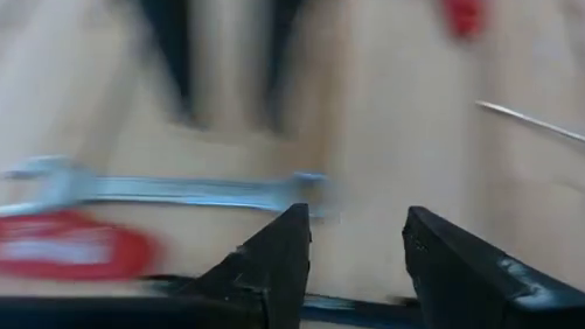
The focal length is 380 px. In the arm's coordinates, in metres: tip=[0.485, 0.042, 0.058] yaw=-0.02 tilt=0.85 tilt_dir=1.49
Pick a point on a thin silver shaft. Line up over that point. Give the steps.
Thin silver shaft: at (498, 109)
Spot straight below the gripper: (336, 265)
Error right in the image ≈ 0.088 m
Error up in the image ≈ 0.083 m
Image right, in the arm's axes = (cos(yaw), sin(yaw)) = (cos(-0.02), sin(-0.02)) = (1.000, -0.020)
Image up, in the arm's axes = (-sin(yaw), cos(yaw)) = (0.020, 1.000)
Move = error right × image right + error up × image up = 0.088 × (1.000, -0.020) + 0.083 × (0.020, 1.000) = (0.090, 0.081) m
Target = tip + move = (0.485, 0.042) + (0.090, 0.081) = (0.575, 0.123) m
Distance to move = √(0.090² + 0.081²) = 0.121 m
Lined up before moving (within 0.02 m)? 0.121 ≥ 0.02, so no
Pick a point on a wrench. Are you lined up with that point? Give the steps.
Wrench: at (75, 186)
Spot straight below the gripper: (336, 265)
Error right in the image ≈ -0.118 m
Error up in the image ≈ 0.032 m
Image right, in the arm's axes = (cos(yaw), sin(yaw)) = (cos(-0.02), sin(-0.02)) = (1.000, -0.020)
Image up, in the arm's axes = (-sin(yaw), cos(yaw)) = (0.020, 1.000)
Move = error right × image right + error up × image up = -0.118 × (1.000, -0.020) + 0.032 × (0.020, 1.000) = (-0.117, 0.034) m
Target = tip + move = (0.485, 0.042) + (-0.117, 0.034) = (0.368, 0.076) m
Distance to move = √((-0.117)² + 0.034²) = 0.122 m
Lined up (within 0.02 m)? 0.122 ≥ 0.02, so no
